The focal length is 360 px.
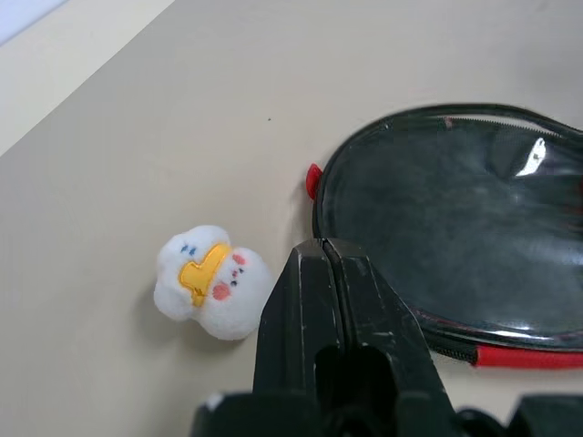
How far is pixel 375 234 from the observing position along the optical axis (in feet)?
0.651

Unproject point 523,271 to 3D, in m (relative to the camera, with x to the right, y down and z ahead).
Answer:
(0.118, 0.027, 0.181)

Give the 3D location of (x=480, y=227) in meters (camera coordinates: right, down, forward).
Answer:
(0.105, 0.004, 0.198)

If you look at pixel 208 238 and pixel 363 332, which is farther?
pixel 208 238

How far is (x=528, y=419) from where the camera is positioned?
0.050m

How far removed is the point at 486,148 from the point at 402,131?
55 millimetres

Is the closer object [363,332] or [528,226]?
[363,332]

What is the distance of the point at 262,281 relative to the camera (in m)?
0.182

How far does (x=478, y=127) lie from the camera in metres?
0.247

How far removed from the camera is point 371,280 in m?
0.070

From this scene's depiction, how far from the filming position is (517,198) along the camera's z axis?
207mm

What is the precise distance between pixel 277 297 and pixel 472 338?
132 millimetres

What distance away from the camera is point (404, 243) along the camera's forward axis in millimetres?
195

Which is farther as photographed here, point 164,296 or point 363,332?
point 164,296

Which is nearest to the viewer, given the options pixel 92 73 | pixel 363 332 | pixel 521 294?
pixel 363 332

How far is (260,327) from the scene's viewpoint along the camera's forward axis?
6.7 centimetres

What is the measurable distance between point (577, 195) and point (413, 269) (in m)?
0.110

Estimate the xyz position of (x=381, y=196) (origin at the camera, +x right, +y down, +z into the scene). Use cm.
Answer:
(5.3, -1.4, 21.3)

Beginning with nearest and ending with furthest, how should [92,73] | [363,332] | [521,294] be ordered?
[363,332] < [521,294] < [92,73]

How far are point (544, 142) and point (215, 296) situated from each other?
223mm

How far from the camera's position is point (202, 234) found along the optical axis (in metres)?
0.188

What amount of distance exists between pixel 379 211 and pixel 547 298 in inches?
3.63

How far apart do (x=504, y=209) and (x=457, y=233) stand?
0.110 feet
